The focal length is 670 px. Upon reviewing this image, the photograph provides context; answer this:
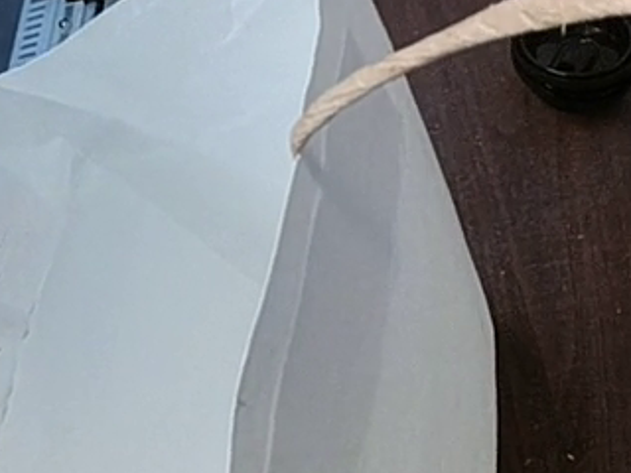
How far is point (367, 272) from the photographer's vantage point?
114mm

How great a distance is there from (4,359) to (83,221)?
2.22 inches

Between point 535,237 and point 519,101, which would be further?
point 519,101

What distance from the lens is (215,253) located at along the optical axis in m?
0.193

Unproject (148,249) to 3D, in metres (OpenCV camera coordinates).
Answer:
(-0.051, 0.004, 0.201)

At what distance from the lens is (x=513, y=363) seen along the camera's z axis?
14.82 inches

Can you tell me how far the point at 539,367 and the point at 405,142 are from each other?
0.916 feet

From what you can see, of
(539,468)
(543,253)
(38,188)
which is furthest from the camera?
(543,253)

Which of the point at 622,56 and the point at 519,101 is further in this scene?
the point at 519,101

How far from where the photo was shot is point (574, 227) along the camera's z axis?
0.400 meters

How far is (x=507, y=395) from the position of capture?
1.217 ft

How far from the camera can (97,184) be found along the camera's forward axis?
211mm

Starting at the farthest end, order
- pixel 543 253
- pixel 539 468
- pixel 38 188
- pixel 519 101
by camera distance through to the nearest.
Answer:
1. pixel 519 101
2. pixel 543 253
3. pixel 539 468
4. pixel 38 188

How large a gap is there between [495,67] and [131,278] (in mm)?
336

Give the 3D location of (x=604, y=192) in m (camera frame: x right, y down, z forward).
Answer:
(0.187, -0.026, 0.405)

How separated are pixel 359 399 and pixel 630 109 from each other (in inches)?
15.51

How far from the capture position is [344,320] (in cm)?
10.6

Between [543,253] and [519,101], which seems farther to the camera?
[519,101]

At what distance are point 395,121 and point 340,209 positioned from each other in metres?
0.035

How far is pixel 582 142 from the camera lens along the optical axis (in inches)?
16.53

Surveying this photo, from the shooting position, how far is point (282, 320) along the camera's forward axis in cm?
9.0

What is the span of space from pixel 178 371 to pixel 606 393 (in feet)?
0.907

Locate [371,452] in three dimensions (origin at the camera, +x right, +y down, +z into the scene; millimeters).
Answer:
(10, 37, 111)
